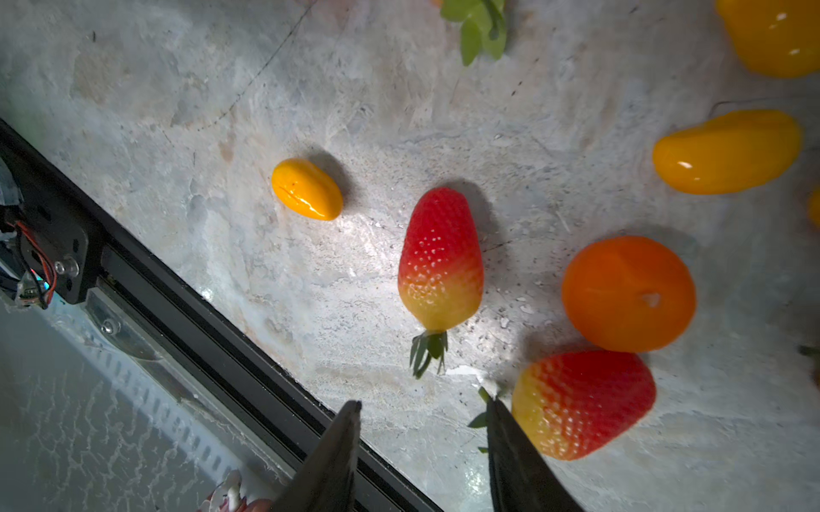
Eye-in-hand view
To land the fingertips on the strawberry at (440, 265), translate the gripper 1 centimetre right, 3 centimetres up and 5 centimetres forward.
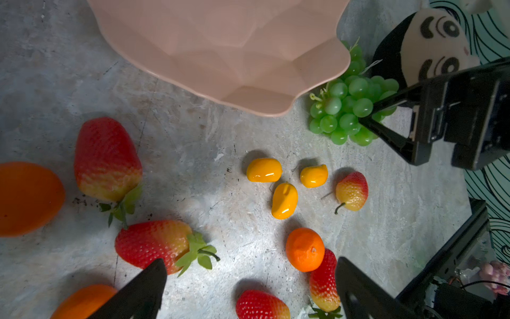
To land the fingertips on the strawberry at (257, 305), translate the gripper 1 centimetre right, 10 centimetres down and 3 centimetres forward.
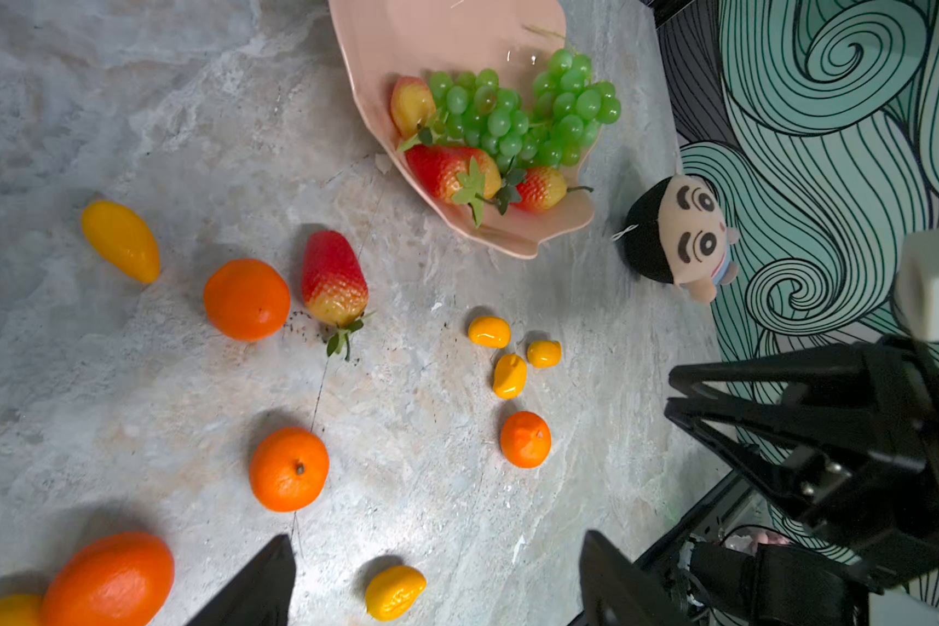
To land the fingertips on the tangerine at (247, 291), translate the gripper 10 centimetres left, 2 centimetres up and 12 centimetres forward.
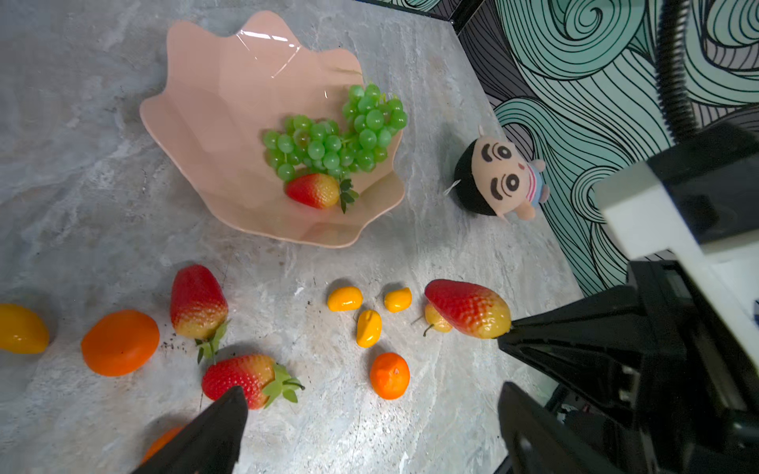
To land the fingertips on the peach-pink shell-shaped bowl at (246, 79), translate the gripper 14 centimetres left, 11 centimetres up and 28 centimetres forward.
